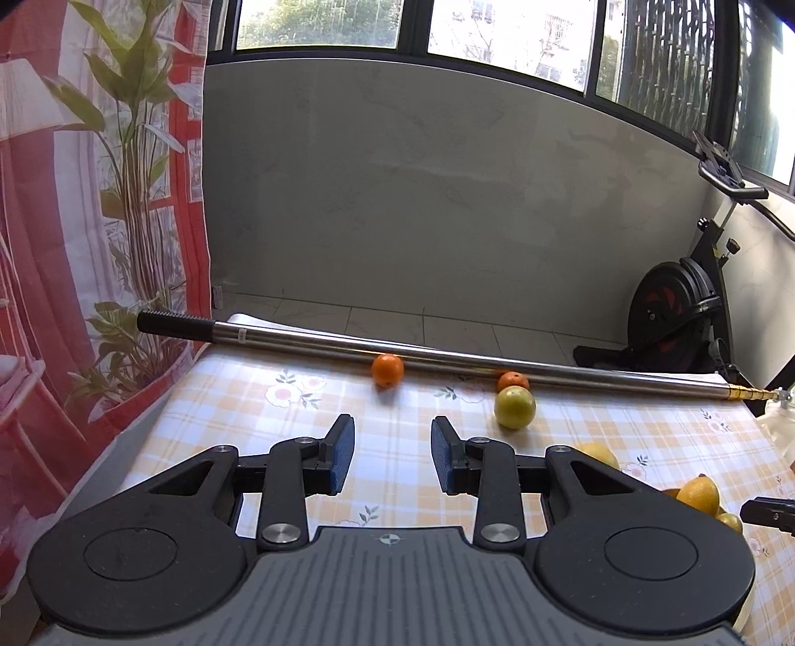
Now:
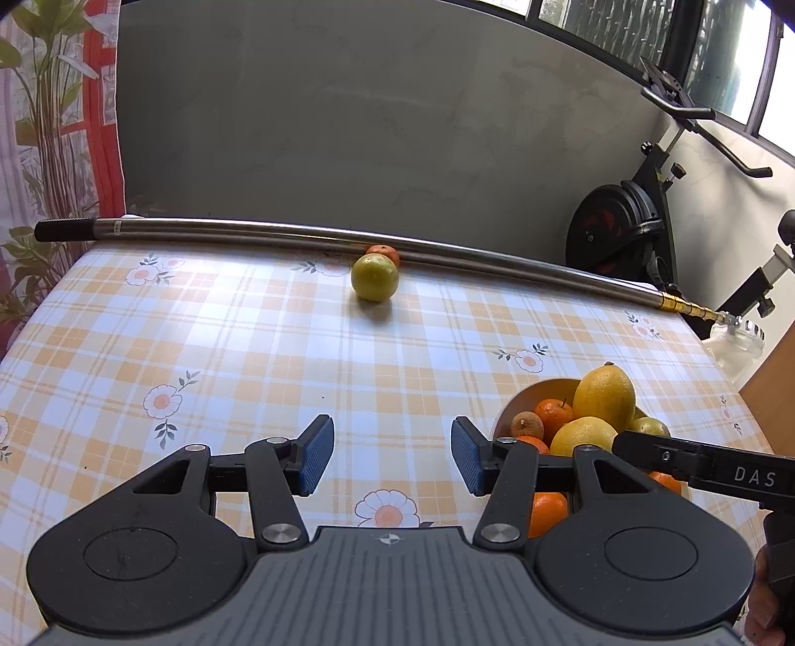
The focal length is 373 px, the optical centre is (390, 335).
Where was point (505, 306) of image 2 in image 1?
[612, 422]
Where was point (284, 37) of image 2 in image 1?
[359, 115]
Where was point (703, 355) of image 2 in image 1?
[762, 439]
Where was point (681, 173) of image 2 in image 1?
[735, 248]
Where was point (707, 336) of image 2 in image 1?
[762, 412]
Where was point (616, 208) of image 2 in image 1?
[676, 286]
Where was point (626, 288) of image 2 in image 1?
[699, 387]
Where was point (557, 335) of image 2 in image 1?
[653, 444]
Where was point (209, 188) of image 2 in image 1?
[283, 264]
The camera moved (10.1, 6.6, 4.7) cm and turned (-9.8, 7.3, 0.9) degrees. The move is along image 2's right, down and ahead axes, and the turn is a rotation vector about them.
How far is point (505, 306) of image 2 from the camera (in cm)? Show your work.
Match in image 1: (612, 422)
Lens distortion: too large to triangulate
Depth ≈ 40.7 cm
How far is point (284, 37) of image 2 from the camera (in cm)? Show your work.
Match in image 1: (359, 115)
Lens distortion: too large to triangulate
Depth ≈ 92.1 cm
